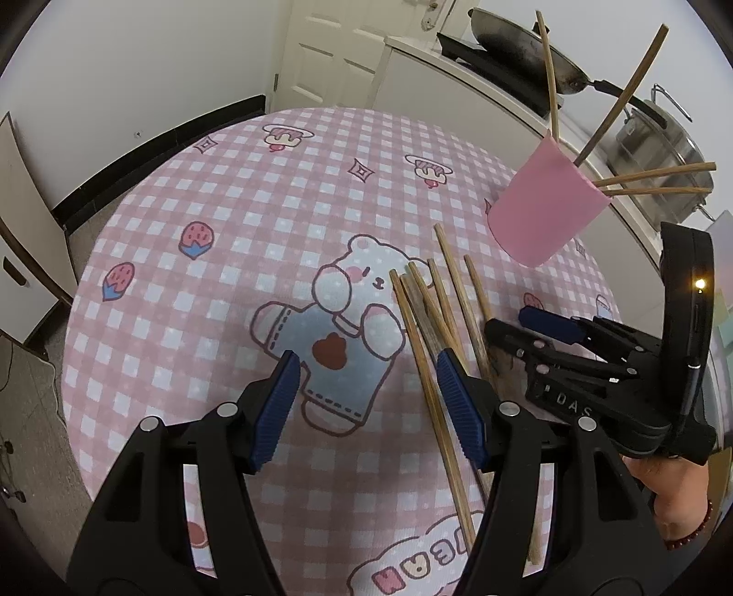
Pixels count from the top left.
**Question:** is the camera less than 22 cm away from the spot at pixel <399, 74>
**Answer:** no

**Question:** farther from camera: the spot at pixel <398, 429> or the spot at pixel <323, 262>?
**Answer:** the spot at pixel <323, 262>

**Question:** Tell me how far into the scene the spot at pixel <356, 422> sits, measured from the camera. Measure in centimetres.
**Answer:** 13.9 cm

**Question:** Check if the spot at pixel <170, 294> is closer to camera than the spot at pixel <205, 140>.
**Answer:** yes

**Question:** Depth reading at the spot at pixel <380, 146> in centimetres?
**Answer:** 27.1 cm

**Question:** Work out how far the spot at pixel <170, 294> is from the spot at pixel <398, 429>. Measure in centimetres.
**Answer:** 15.6 cm

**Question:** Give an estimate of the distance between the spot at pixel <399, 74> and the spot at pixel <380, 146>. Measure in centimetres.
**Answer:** 31.9 cm

